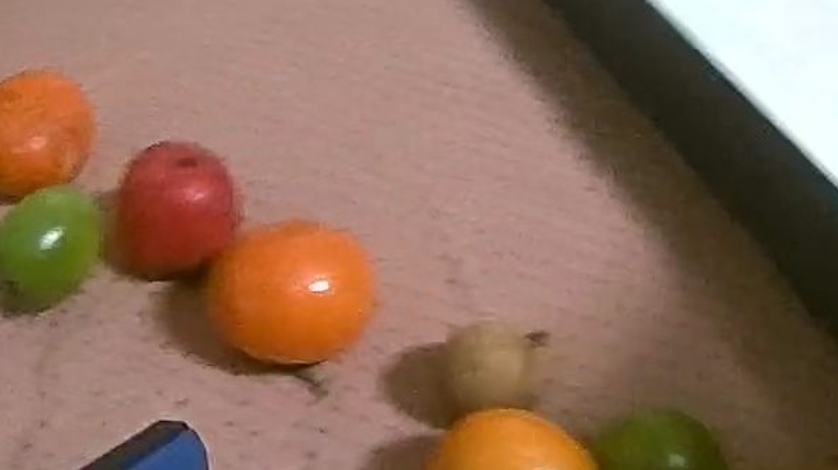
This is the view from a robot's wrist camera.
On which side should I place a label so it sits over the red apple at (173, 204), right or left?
left
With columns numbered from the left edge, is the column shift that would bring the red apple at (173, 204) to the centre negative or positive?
positive
